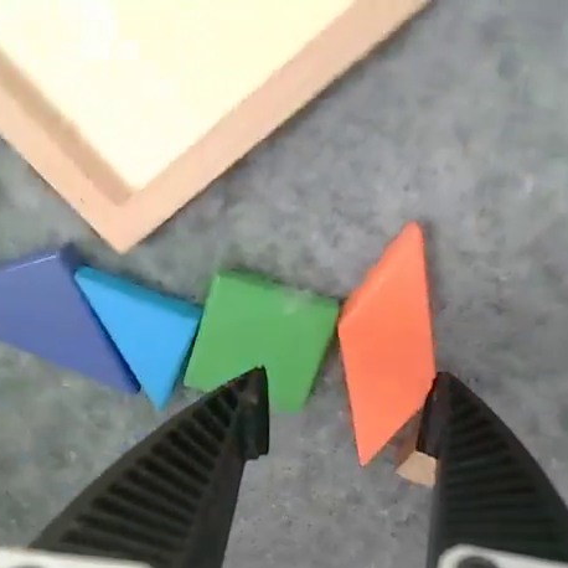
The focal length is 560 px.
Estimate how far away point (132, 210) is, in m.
0.142
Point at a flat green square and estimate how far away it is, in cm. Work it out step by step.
Location: (263, 336)
Endpoints: (199, 324), (325, 359)
Size in the image = sqrt((325 - 199)^2 + (359 - 324)^2) = 131 px
Physical size: about 3.6 cm
Distance from the camera = focal length * physical size / size in the image = 560 * 3.6 / 131 = 15.4 cm
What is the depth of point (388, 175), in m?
0.147
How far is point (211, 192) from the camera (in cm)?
14.9
